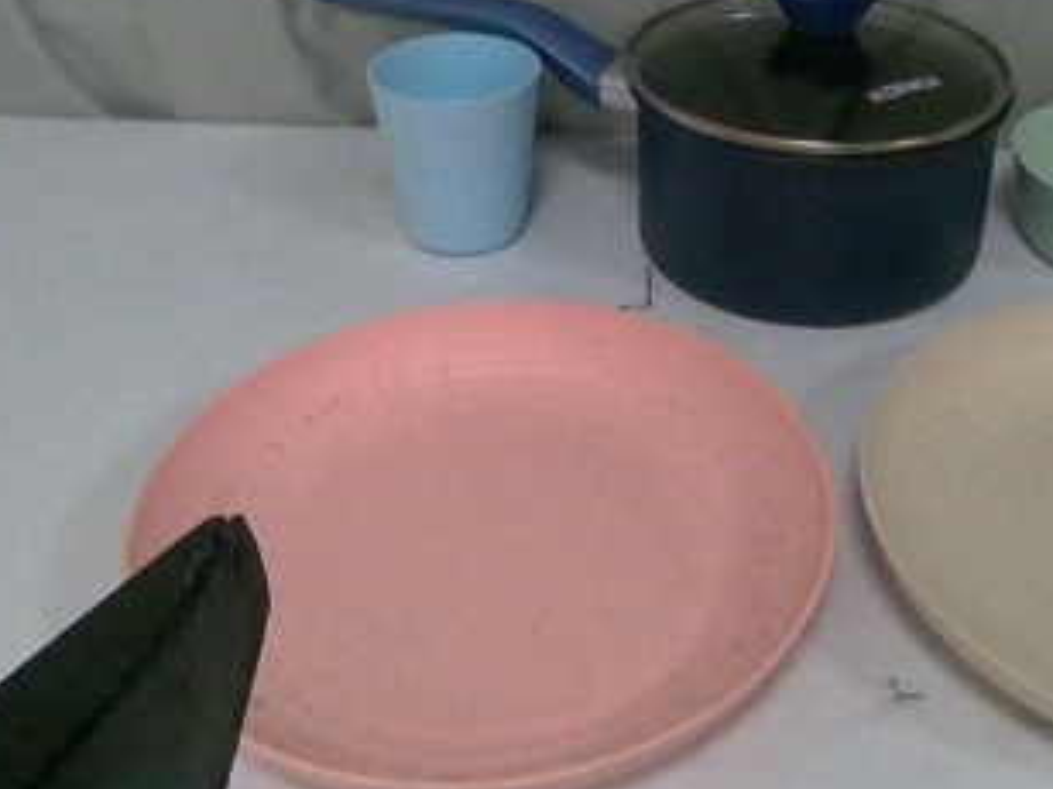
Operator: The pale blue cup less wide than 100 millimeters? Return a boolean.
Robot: True
